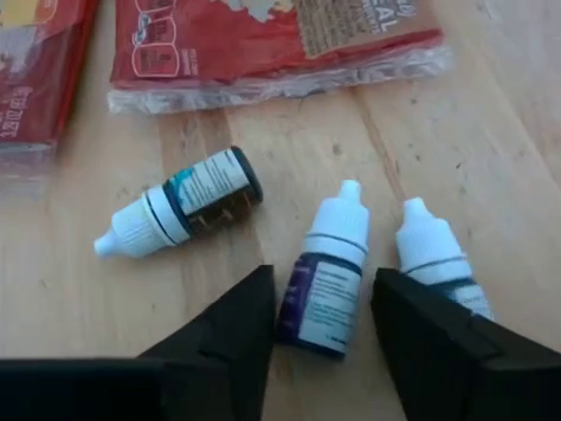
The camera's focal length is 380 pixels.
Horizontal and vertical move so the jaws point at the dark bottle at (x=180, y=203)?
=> 3.8 centimetres to the left and 2.4 centimetres up
